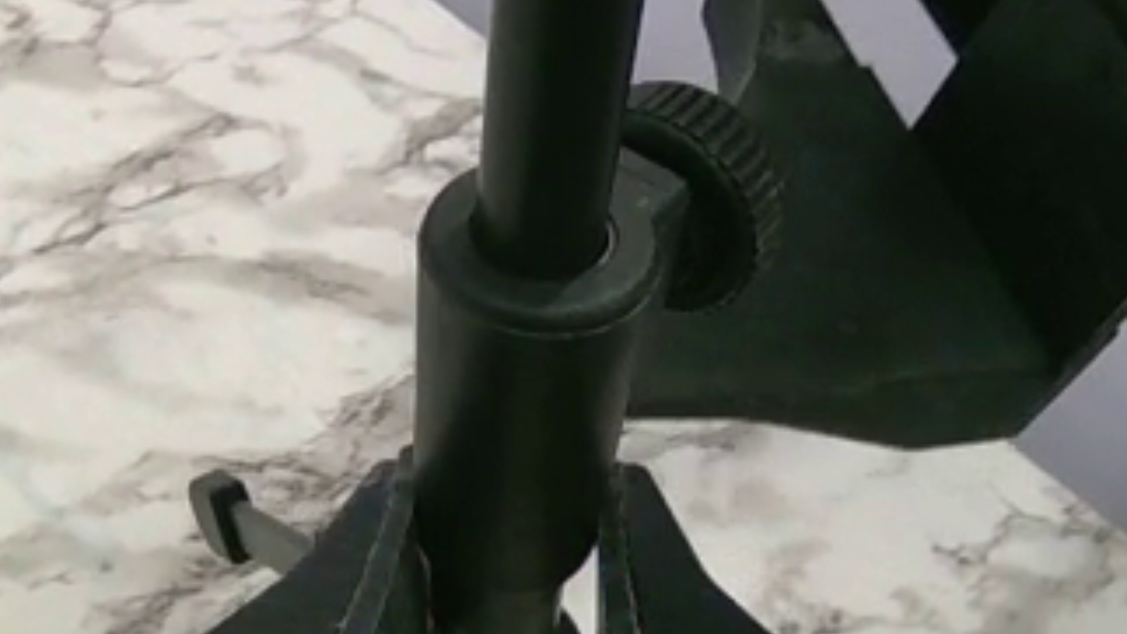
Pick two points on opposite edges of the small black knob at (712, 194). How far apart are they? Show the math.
Real size ~ 2.0 cm
Opposite edges: (681, 84), (740, 293)
Size in the image = sqrt((740 - 681)**2 + (293 - 84)**2) = 217 px
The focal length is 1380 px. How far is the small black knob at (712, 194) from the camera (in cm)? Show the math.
Depth = focal length * real size / size in the image = 1380 * 2.0 / 217 = 12.7 cm
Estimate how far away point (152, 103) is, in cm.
55.6
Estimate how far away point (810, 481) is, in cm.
50.8
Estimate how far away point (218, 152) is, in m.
0.545
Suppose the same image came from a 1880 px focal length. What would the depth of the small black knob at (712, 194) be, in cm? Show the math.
Depth = focal length * real size / size in the image = 1880 * 2.0 / 217 = 17.3 cm
